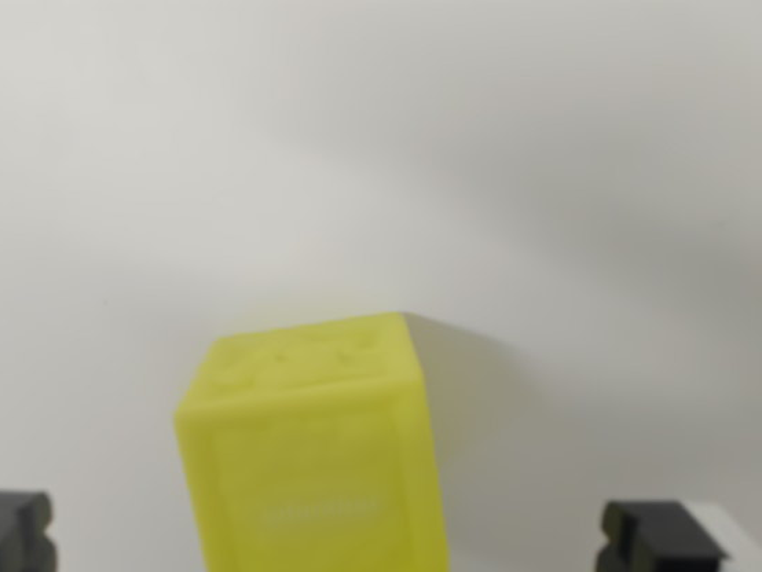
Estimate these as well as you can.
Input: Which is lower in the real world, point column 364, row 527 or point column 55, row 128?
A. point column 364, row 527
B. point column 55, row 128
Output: B
